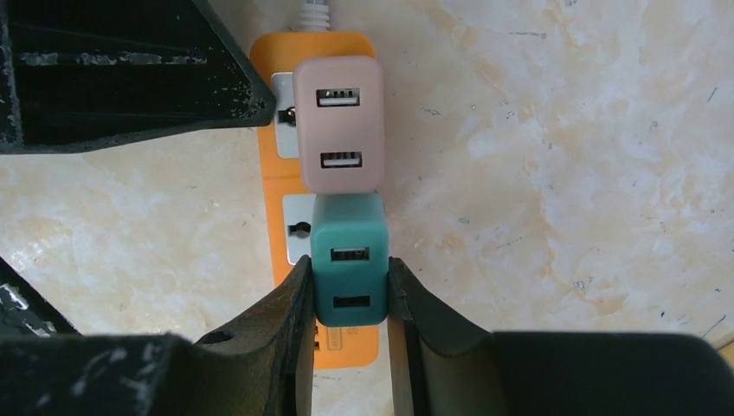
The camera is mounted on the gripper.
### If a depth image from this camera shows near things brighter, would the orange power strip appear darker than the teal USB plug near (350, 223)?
yes

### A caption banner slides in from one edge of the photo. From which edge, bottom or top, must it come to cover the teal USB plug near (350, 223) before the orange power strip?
top

